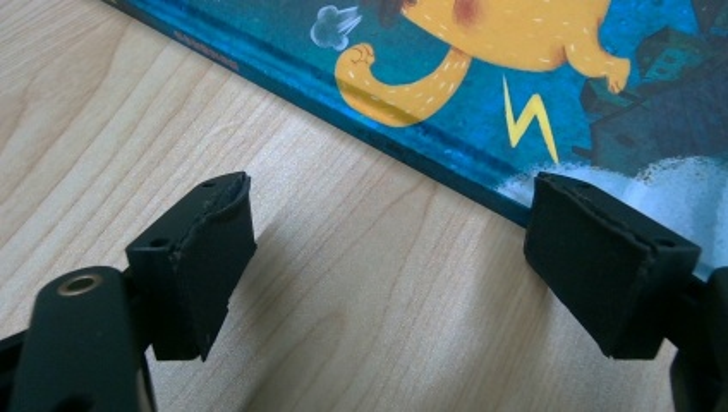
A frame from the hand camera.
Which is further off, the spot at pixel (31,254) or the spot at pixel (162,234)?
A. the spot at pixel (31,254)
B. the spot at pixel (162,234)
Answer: A
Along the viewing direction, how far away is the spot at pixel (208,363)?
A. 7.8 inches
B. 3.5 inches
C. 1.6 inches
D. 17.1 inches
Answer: B
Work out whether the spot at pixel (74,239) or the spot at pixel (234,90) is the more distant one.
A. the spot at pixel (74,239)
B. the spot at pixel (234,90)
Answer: B
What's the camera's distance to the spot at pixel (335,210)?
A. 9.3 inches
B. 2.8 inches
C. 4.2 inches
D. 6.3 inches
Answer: C
